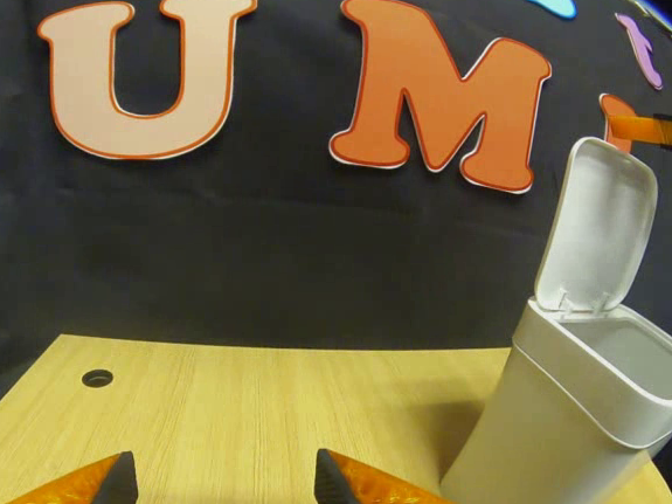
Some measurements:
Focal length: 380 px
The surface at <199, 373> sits 0.53 m from the camera.
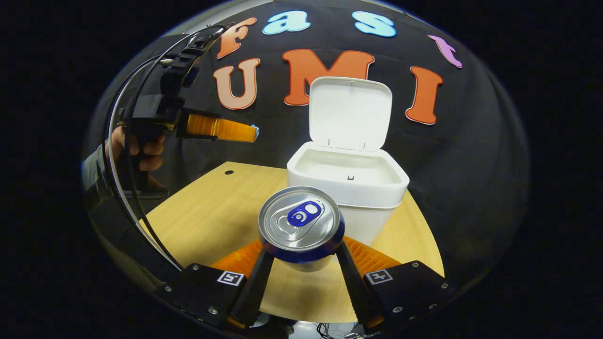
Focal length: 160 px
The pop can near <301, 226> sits 0.10 m from the camera.
